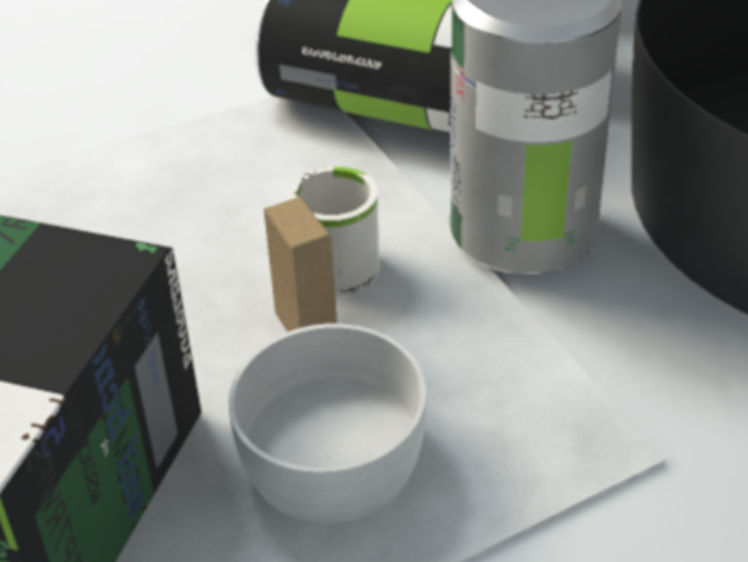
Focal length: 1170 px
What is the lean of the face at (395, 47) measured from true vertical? 39°.
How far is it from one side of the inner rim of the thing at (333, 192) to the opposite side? 1.2 inches.
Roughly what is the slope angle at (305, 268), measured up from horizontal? 90°.
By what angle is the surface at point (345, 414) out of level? 0°.
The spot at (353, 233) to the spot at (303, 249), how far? 1.8 inches.
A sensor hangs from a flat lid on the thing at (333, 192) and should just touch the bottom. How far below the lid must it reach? 1.5 inches.
